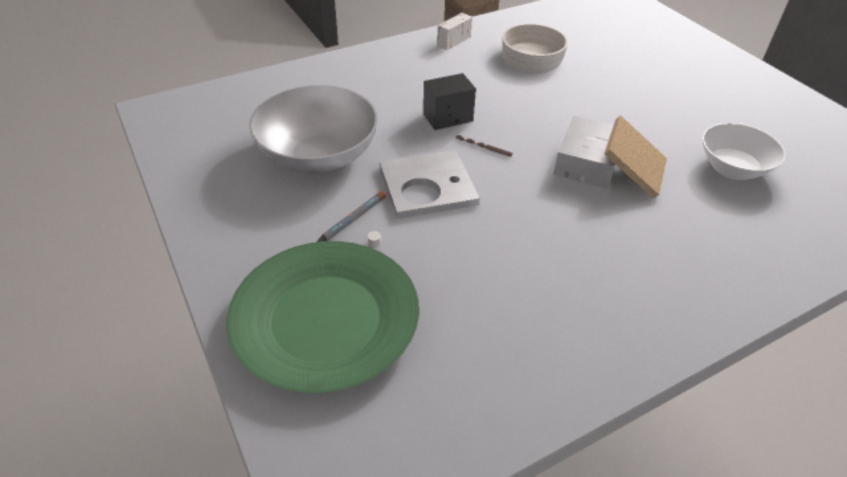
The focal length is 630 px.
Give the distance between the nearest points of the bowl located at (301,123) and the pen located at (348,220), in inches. 2.1
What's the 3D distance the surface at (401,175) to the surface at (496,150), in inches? 5.7
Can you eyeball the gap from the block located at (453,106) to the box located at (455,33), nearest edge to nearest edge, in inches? 6.5
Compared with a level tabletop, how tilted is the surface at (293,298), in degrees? 0
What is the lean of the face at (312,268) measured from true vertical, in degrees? 69
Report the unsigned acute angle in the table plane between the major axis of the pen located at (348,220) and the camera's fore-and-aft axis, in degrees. 38
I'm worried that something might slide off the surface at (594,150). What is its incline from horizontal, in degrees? 0
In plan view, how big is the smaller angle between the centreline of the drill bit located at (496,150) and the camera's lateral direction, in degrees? 28
